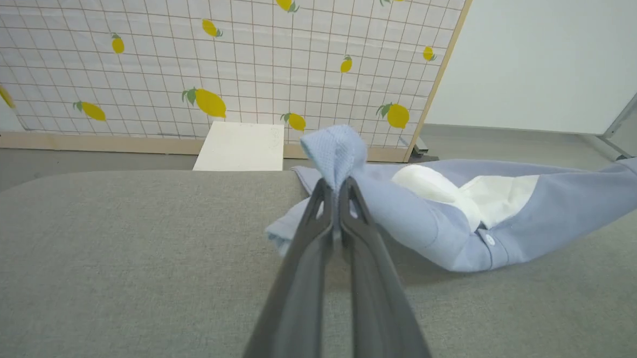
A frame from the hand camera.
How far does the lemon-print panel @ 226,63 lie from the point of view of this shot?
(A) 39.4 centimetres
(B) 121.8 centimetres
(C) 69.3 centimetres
C

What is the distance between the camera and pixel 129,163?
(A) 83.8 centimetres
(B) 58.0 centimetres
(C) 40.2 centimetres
A

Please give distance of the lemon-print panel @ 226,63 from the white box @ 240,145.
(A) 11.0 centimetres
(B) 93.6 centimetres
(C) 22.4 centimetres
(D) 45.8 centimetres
C

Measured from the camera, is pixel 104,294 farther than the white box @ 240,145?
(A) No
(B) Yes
A

